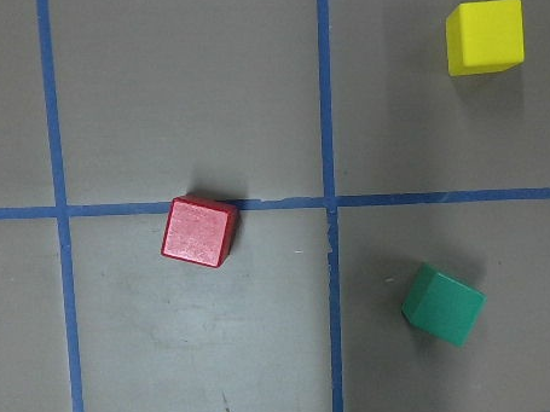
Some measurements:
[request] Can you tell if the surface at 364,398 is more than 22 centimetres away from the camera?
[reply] yes
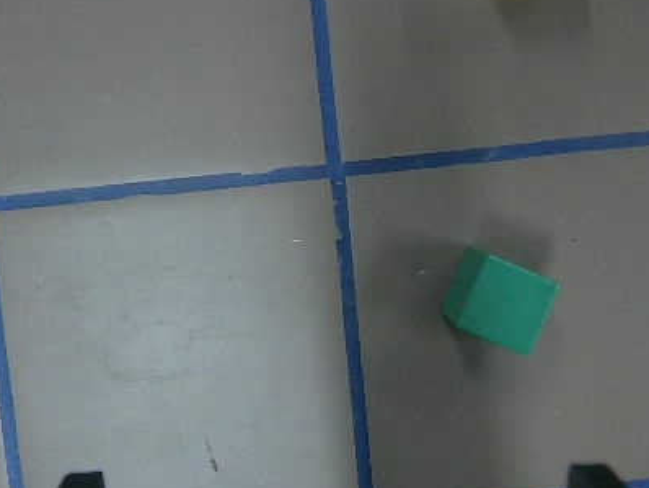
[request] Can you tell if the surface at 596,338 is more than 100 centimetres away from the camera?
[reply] no
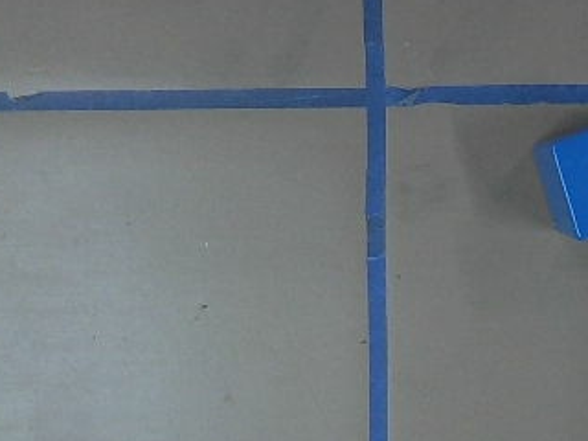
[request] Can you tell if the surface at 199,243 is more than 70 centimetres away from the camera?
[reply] no
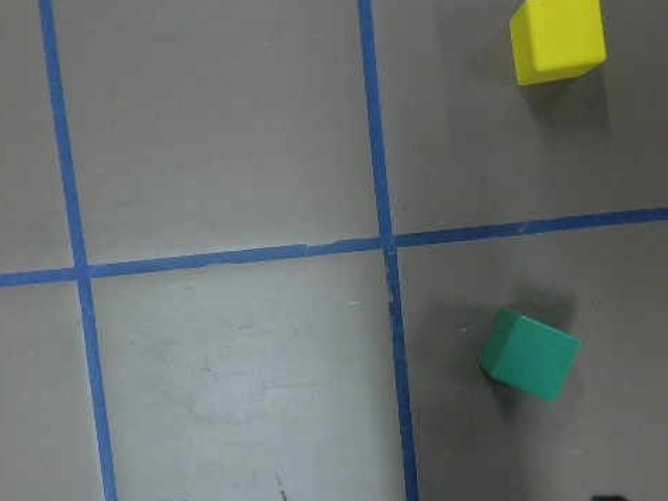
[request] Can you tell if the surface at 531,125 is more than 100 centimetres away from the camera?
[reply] no
